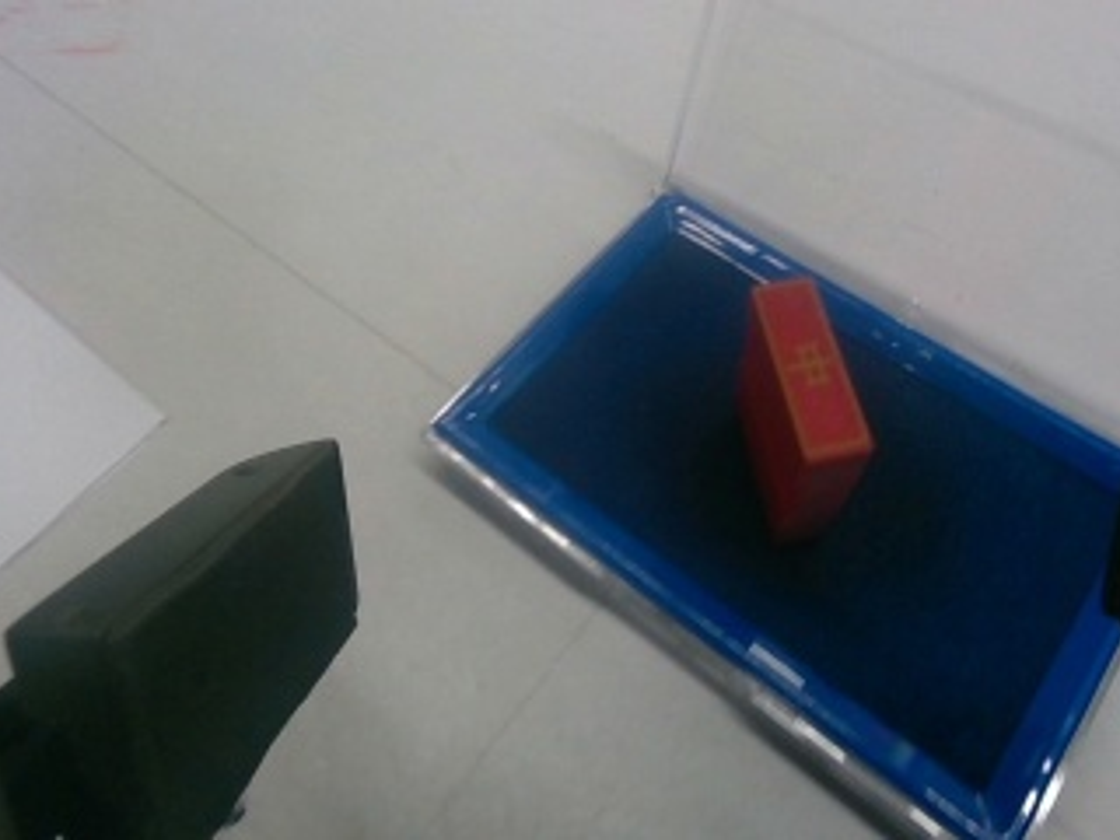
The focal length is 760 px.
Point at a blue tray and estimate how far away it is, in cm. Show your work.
Position in the image: (911, 638)
Edge pixels: (576, 282), (1090, 703)
Apparent size = sqrt((1090 - 576)^2 + (703 - 282)^2) = 664 px
Physical size: about 13.3 cm
Distance from the camera = focal length * physical size / apparent size = 760 * 13.3 / 664 = 15.2 cm
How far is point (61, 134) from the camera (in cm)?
22.7
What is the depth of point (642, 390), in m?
0.165
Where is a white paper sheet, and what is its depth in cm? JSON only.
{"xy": [33, 418], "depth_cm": 18.3}
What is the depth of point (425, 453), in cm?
17.7
